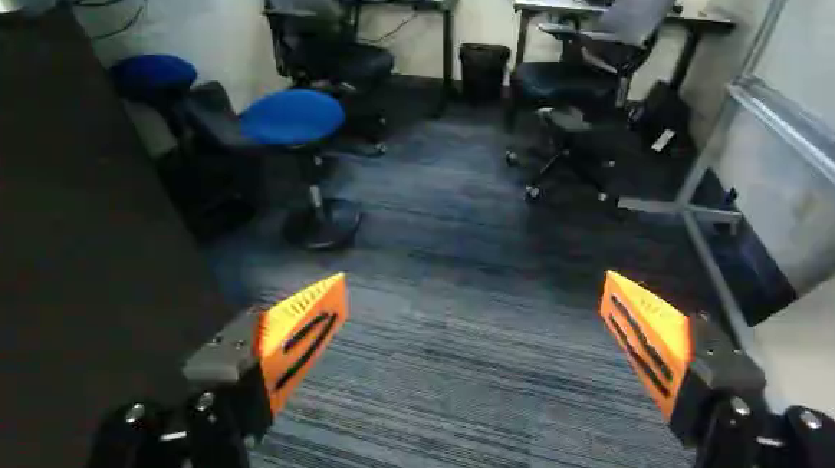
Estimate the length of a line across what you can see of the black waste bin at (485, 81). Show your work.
Physical size ≈ 41.8 cm
Edge pixels: (485, 45), (485, 102)
Size in the image = 102 − 45 = 57 px
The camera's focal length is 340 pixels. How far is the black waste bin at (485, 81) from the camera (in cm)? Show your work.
Depth = focal length × physical size / size in the image = 340 × 41.8 / 57 = 249.3 cm
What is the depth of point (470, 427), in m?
0.925
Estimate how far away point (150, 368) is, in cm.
63.6
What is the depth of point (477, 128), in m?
2.395
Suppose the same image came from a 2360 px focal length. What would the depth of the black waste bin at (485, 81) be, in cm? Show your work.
Depth = focal length × physical size / size in the image = 2360 × 41.8 / 57 = 1730.7 cm
